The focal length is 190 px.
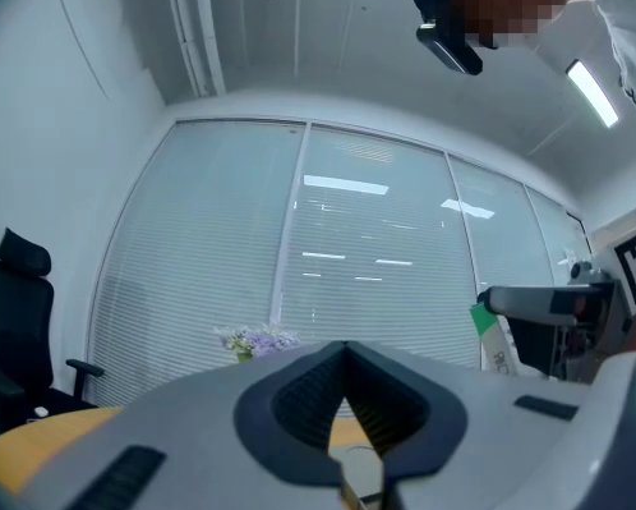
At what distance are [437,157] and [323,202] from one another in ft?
3.28

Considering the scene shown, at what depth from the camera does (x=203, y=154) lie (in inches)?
43.40

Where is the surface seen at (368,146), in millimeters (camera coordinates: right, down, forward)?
(331, -748, 1180)

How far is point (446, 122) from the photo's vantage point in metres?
1.39

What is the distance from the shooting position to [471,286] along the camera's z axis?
0.89 metres

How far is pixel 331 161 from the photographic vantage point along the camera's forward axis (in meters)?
1.11

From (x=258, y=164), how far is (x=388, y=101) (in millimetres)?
1342

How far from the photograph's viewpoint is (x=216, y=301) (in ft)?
2.72

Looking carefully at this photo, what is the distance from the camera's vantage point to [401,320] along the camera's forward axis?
0.83 m

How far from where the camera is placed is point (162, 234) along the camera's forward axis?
36.05 inches

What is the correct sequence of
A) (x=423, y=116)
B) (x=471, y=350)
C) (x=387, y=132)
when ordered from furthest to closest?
(x=423, y=116), (x=387, y=132), (x=471, y=350)

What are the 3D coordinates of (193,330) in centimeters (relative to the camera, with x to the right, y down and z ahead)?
(-56.4, 33.6, 77.8)

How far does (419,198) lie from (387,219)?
0.954ft

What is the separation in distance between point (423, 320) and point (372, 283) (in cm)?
31.8

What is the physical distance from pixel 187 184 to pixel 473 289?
177.7 centimetres

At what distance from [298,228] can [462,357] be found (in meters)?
1.09

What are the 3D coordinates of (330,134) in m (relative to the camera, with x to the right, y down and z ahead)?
(0.067, -0.828, 1.196)

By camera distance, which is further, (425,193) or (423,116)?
(423,116)

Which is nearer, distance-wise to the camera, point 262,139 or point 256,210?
point 256,210

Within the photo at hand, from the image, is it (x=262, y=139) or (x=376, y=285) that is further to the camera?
(x=262, y=139)

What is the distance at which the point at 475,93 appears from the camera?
138.5 cm

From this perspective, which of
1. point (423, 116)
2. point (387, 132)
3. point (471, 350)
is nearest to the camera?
point (471, 350)

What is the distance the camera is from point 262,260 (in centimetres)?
90.0
